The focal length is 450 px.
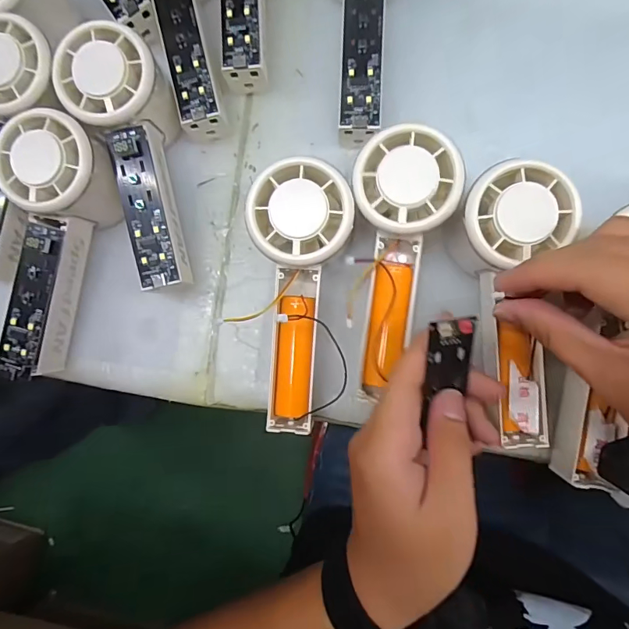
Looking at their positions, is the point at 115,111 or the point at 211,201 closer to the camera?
the point at 115,111

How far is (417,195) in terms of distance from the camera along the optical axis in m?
0.23

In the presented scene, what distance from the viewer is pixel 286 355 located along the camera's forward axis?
0.877 ft

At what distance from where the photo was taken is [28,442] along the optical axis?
59.1cm

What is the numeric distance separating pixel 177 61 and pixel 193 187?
0.07m

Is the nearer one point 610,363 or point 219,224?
point 610,363

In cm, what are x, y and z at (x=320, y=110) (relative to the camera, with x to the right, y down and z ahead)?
(0.4, -13.8, 30.5)

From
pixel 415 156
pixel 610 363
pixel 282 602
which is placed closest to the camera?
pixel 610 363

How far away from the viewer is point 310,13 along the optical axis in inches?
12.15

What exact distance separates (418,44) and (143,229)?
8.61 inches

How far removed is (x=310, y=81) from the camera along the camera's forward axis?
0.31 metres

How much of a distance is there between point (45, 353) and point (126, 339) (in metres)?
0.05

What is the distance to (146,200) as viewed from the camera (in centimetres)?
26.5

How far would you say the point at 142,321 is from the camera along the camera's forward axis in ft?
0.97

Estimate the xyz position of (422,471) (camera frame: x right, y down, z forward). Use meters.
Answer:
(0.053, 0.077, 0.215)

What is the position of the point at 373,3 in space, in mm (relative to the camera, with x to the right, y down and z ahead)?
(35, -184, 268)

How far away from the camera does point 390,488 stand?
0.682 feet

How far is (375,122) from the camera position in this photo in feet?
0.88

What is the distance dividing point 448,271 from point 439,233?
0.081ft

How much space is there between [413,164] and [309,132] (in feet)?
0.33

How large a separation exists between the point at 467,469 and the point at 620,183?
0.20 metres

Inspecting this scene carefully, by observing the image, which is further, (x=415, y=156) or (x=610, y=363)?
(x=415, y=156)

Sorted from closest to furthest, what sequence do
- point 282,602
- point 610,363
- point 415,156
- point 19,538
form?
point 610,363, point 415,156, point 282,602, point 19,538
